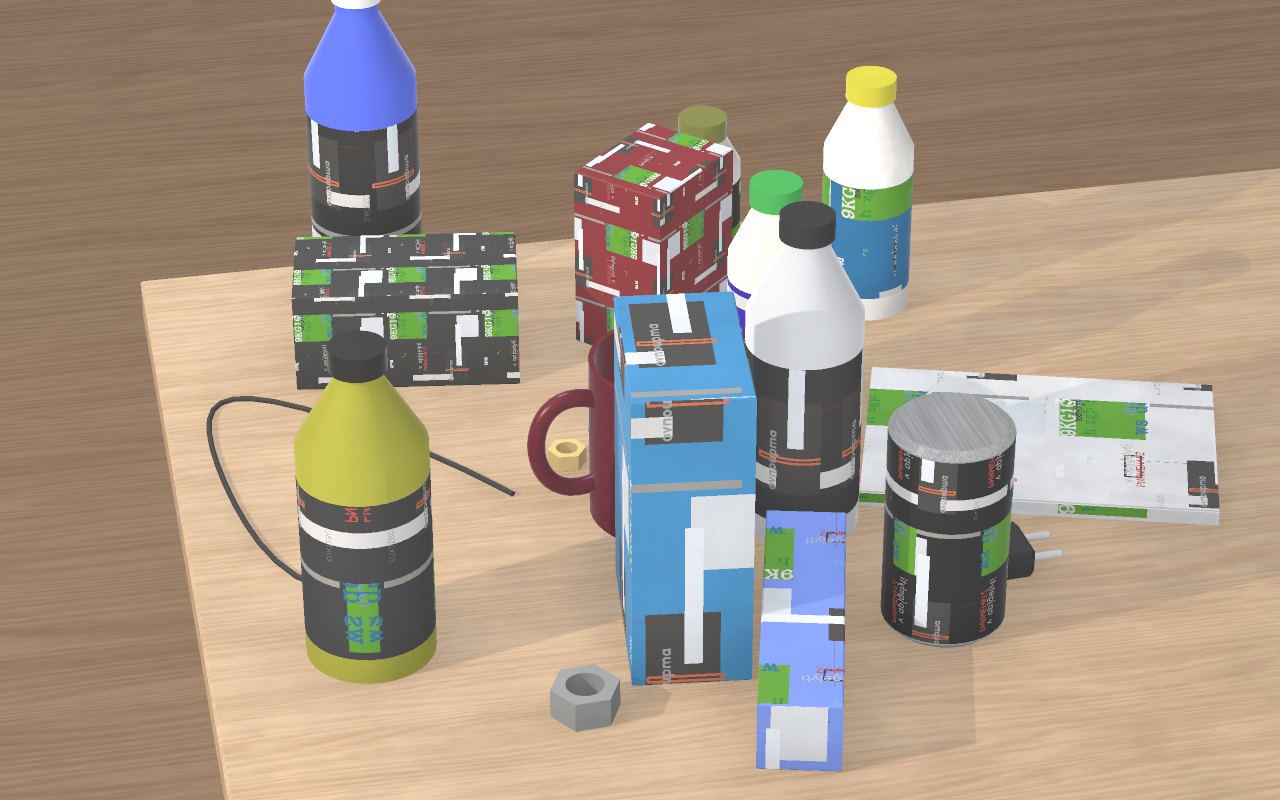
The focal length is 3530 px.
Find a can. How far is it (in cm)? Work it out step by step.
Location: (947, 518)
Edge pixels: (943, 646), (953, 392)
Span in the image = sqrt((953 - 943)^2 + (646 - 392)^2) = 254 px
Real span ≈ 13.4 cm
Distance from the camera = focal length * real span / span in the image = 3530 * 13.4 / 254 = 186.2 cm
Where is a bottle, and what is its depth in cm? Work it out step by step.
Location: (806, 372)
Edge pixels: (805, 201), (805, 510)
Span in the image = 510 - 201 = 309 px
Real span ≈ 17.3 cm
Distance from the camera = focal length * real span / span in the image = 3530 * 17.3 / 309 = 197.6 cm
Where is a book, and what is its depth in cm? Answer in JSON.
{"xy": [1077, 442], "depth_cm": 201.2}
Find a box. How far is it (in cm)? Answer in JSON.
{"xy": [650, 223], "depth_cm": 205.4}
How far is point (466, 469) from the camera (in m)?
2.001
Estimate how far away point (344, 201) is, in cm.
212.2
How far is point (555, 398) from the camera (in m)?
1.914
